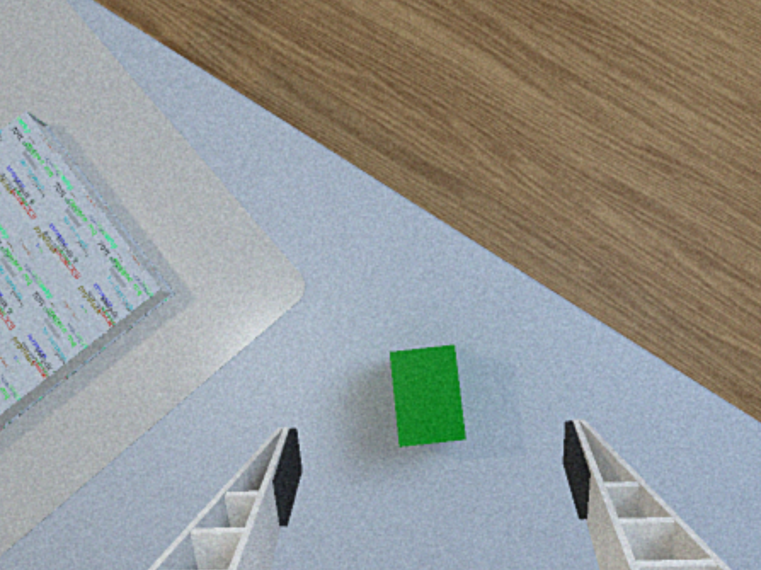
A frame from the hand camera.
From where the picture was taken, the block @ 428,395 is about 398 mm away.
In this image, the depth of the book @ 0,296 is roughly 441 mm.
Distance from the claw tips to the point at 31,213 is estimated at 387 mm.
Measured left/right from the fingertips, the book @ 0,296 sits 283 mm left.
